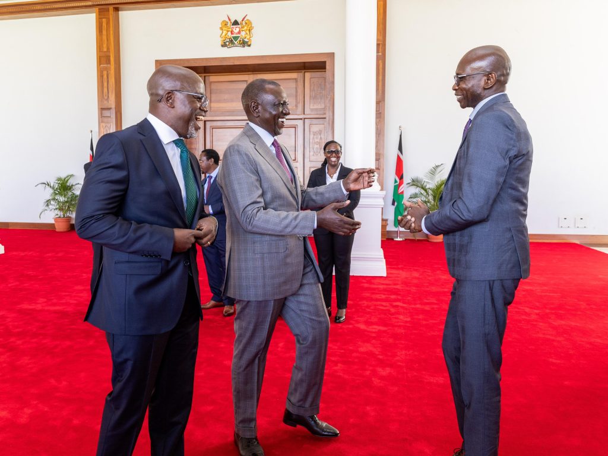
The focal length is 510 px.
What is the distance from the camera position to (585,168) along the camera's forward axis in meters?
9.60

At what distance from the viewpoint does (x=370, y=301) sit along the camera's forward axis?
520 centimetres

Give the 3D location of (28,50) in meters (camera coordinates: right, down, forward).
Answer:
(-6.26, -4.03, 11.49)

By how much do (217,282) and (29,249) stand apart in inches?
205

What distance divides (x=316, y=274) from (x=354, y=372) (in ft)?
3.63

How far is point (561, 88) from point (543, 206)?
7.33 feet

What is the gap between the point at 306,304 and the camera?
97.3 inches

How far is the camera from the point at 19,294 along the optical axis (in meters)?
5.42

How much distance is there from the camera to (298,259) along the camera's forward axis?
2.44 meters

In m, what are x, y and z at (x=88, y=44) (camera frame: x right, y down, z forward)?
(-4.75, -4.05, 11.16)

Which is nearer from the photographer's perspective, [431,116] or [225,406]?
[225,406]

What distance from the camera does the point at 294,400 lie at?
2.52m

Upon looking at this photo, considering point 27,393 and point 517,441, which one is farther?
point 27,393

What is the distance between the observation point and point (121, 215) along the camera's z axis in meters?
1.80

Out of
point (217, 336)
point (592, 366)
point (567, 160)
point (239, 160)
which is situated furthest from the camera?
point (567, 160)

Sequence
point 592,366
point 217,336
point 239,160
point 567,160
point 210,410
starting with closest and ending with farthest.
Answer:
point 239,160 → point 210,410 → point 592,366 → point 217,336 → point 567,160

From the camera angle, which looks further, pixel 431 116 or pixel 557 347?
pixel 431 116

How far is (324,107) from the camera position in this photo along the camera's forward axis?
10414mm

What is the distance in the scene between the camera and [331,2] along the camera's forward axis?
9945 millimetres

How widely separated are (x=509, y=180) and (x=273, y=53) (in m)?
8.97

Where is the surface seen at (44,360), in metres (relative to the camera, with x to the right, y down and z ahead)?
(-1.81, 0.92, 3.53)

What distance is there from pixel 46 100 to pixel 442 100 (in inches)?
343

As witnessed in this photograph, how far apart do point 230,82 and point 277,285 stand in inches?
360
